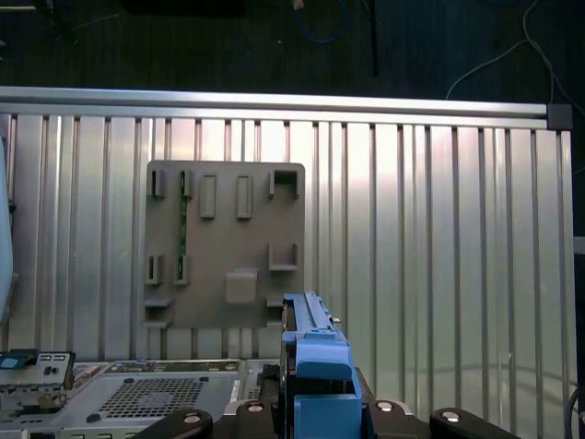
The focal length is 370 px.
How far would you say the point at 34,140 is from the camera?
472 millimetres

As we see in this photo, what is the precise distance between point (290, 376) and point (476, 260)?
47.3cm

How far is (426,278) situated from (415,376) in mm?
134

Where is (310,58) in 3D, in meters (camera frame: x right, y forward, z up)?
(0.067, 1.334, 0.588)

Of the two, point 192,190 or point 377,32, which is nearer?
point 192,190

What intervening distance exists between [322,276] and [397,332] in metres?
0.128

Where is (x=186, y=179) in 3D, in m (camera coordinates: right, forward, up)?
(-0.134, 0.460, 0.050)

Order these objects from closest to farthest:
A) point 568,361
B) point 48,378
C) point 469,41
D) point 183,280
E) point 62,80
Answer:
point 48,378, point 183,280, point 568,361, point 62,80, point 469,41

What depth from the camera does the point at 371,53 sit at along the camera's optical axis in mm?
1354

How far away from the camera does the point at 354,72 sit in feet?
4.402

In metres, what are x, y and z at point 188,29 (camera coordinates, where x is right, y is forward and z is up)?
(-0.375, 1.310, 0.682)

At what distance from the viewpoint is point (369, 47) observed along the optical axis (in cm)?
135.5

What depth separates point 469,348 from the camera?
0.499m

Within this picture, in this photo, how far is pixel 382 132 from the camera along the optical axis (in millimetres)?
508

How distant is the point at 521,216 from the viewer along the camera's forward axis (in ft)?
1.697

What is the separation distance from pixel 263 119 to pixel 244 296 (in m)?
0.260

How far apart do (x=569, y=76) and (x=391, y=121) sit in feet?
4.483

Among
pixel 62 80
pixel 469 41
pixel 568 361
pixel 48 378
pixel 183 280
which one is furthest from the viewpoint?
pixel 469 41

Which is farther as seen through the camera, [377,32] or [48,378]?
[377,32]

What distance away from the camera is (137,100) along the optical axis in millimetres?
483

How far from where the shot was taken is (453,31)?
1.388m

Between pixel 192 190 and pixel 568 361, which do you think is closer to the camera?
pixel 192 190

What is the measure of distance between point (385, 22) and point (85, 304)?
4.550ft
